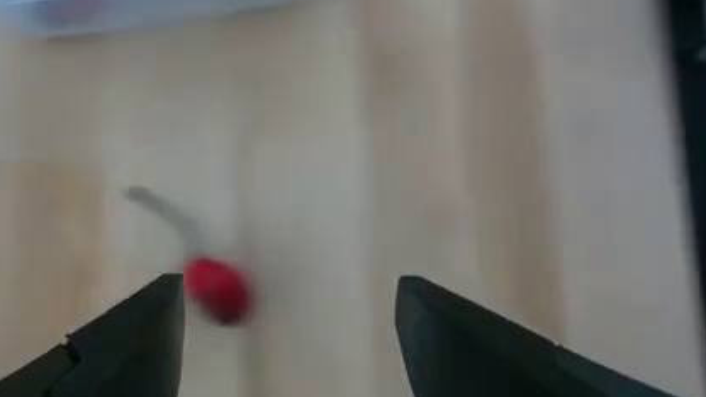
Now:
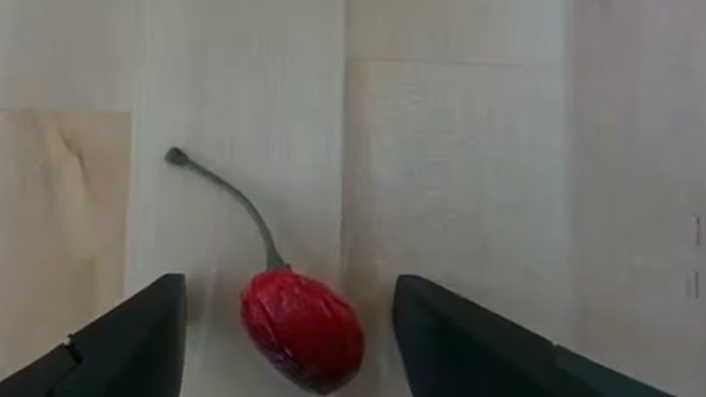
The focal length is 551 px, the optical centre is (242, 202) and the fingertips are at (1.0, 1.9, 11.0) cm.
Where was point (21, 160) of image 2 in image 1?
[33, 196]
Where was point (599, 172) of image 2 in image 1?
[378, 196]
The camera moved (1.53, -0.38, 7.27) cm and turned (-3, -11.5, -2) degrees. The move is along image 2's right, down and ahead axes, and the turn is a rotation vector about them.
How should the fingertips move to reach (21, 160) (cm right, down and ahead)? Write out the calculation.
In image 1: (33, 196)
Lens distortion: small
Corrected for the turn = (33, 196) rotated by (3, 11.5, 2) degrees = (153, 163)
Parallax in x = 153 - 21 = 132 px
Pixels from centre = 153 - 242 = -89 px
Depth = (focal length * move right - pixels from centre * move ahead) / parallax = (551 * 1.53 - (-89) * 7.27) / 132 = (843.03 - (-647.03)) / 132 = 1490.06 / 132 = 11.3 cm
Right of the camera = (x - centre x) * depth / focal length = (21 - 242) * 11.3 / 551 = -4.5 cm
Down from the camera = (y - centre y) * depth / focal length = (160 - 202) * 11.3 / 551 = -0.9 cm
Offset = (right, down, depth) - fingertips = (-4.5, -0.9, 11.3) - (1.0, 1.9, 11.0) = (-5.5, -2.8, 0.3) cm
Would closing now pinch that exact spot? no
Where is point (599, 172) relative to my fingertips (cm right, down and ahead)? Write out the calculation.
In image 1: (378, 196)
Lens distortion: small
Corrected for the turn = (378, 196) rotated by (3, 11.5, 2) degrees = (504, 173)
Parallax in x = 504 - 599 = -95 px
Pixels from centre = 504 - 242 = 262 px
Depth = (focal length * move right - pixels from centre * move ahead) / parallax = (551 * 1.53 - 262 * 7.27) / (-95) = (843.03 - 1904.74) / (-95) = -1061.71 / (-95) = 11.2 cm
Right of the camera = (x - centre x) * depth / focal length = (599 - 242) * 11.2 / 551 = 7.3 cm
Down from the camera = (y - centre y) * depth / focal length = (172 - 202) * 11.2 / 551 = -0.6 cm
Offset = (right, down, depth) - fingertips = (7.3, -0.6, 11.2) - (1.0, 1.9, 11.0) = (6.3, -2.5, 0.2) cm
Would closing now pinch that exact spot? no
